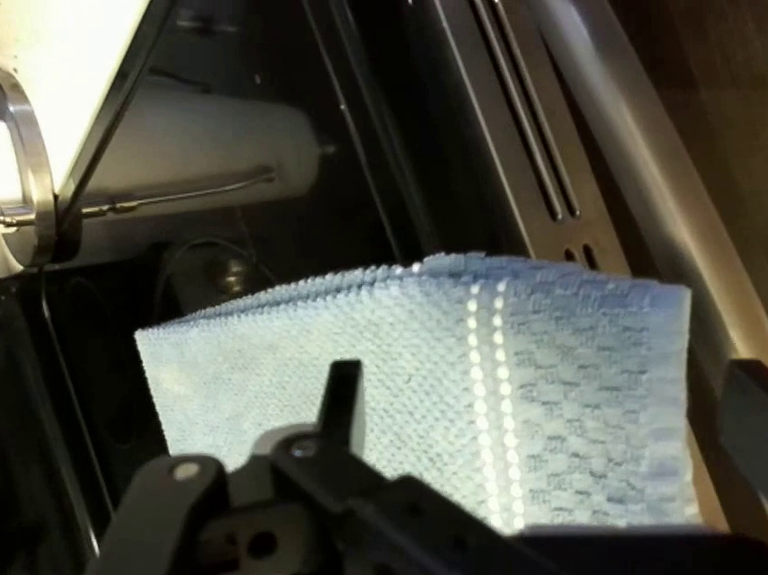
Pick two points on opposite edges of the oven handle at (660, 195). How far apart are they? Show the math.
Real size ≈ 2.8 cm
Edges: (631, 210), (699, 177)
Apparent size = √((699 - 631)² + (210 - 177)²) = 76 px
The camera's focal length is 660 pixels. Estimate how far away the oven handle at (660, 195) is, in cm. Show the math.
Depth = focal length × real size / apparent size = 660 × 2.8 / 76 = 24.3 cm
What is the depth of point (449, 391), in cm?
22.5
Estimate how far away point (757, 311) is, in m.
0.243
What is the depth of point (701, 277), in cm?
24.0
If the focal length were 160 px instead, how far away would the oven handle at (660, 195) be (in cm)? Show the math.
Depth = focal length × real size / apparent size = 160 × 2.8 / 76 = 5.9 cm
